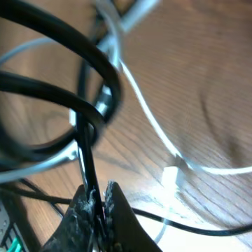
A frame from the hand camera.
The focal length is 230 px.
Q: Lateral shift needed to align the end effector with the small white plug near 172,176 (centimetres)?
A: right 8 centimetres
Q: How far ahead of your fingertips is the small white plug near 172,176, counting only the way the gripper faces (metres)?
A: roughly 0.11 metres
